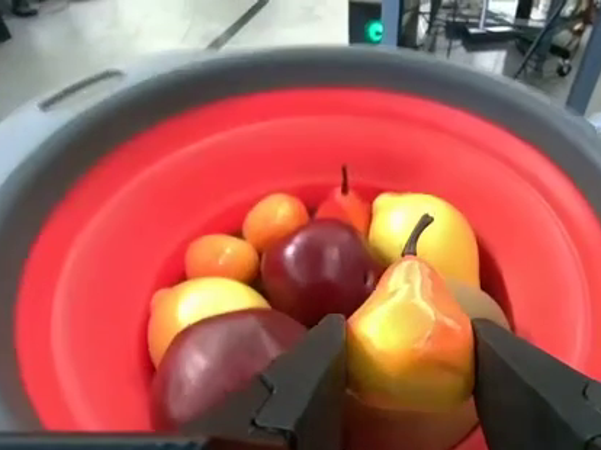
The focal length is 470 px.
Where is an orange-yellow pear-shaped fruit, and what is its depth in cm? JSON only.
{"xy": [411, 336], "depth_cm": 9.5}
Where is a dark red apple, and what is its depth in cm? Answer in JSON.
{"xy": [321, 266], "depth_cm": 16.3}
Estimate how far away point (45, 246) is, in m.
0.14
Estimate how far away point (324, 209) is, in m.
0.20
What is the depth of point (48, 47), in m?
2.52
